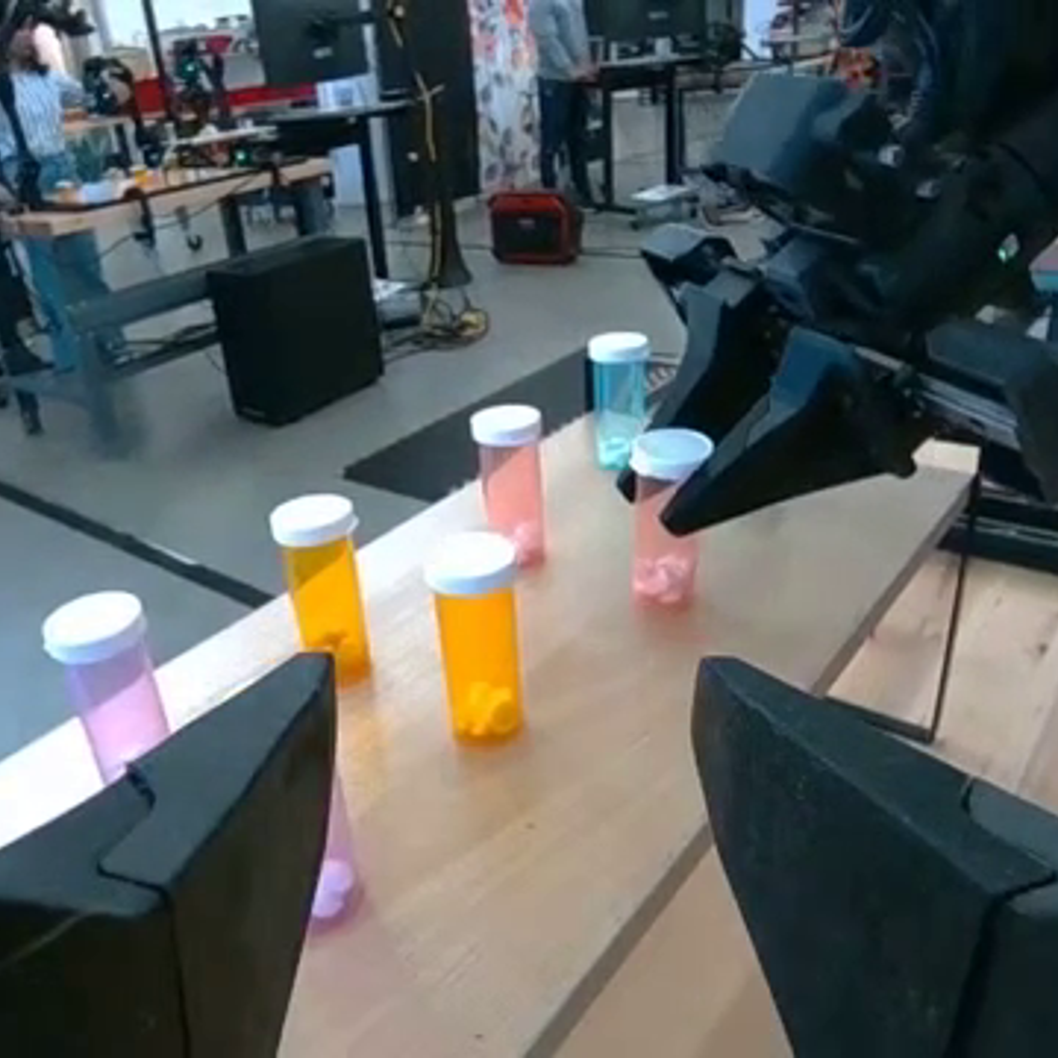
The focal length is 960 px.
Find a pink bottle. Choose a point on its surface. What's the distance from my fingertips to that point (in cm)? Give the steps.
Where the fingertips would meet: pixel (535, 703), depth: about 11.0 cm
Pink bottle: pixel (98, 627), depth: about 25.5 cm
Ahead = object depth - fingertip depth = 25.5 - 11.0 = 14.5 cm
Right of the fingertips: about -10.4 cm
Down from the fingertips: about 0.5 cm
Total distance = sqrt(ahead^2 + right^2 + down^2) = sqrt(14.5^2 + (-10.4)^2 + 0.5^2) = 17.9 cm
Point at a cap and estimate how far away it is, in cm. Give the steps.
Pixel: (312, 518)
Edge pixels: (271, 520), (357, 520)
Span in pixels = 357 - 271 = 86 px
Actual span: about 2.7 cm
Distance = focal length * actual span / span in pixels = 960 * 2.7 / 86 = 30.1 cm
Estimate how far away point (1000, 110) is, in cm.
30.3
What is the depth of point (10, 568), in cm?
262.9
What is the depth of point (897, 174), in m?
0.305
